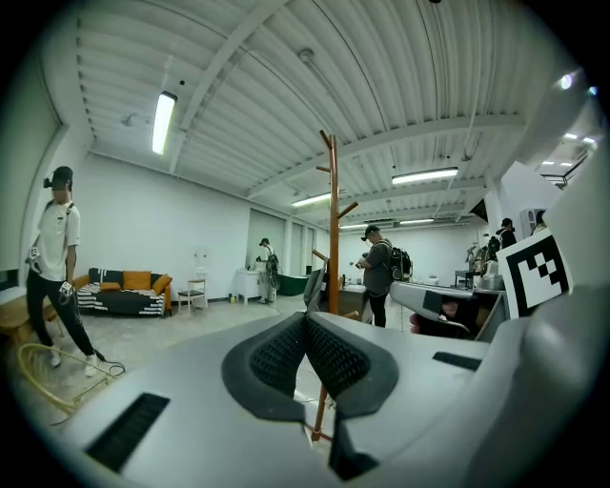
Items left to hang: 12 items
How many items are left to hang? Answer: 12 items
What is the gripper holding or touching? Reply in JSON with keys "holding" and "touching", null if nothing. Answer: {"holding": null, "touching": null}
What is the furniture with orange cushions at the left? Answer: A sofa
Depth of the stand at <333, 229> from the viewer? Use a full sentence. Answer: The photo places the stand at <333, 229> at a depth of 0.6 m.
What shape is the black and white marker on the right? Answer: Roughly square
